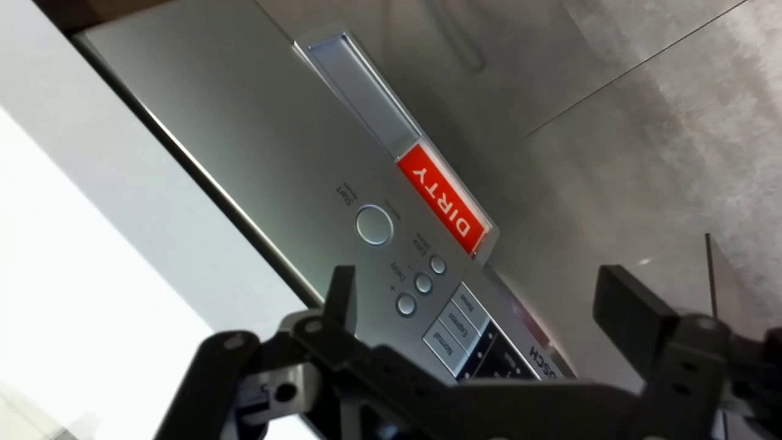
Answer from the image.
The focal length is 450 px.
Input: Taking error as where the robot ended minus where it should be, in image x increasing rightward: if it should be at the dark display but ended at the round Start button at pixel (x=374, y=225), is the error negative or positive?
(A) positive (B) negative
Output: B
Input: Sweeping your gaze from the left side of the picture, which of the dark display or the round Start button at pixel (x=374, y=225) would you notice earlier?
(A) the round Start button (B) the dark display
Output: A
